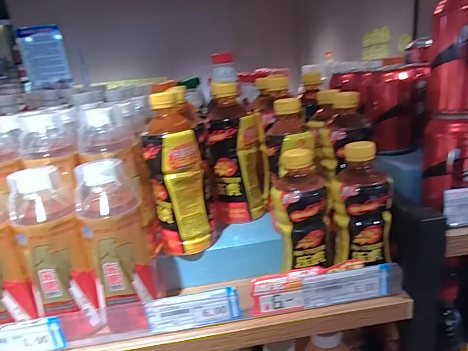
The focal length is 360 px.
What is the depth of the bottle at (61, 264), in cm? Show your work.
Opposite edges: (29, 168), (79, 338)
Real size ≈ 18.8 cm
Apparent size = √((79 − 29)² + (338 − 168)²) = 177 px
Depth = focal length × real size / apparent size = 360 × 18.8 / 177 = 38.2 cm
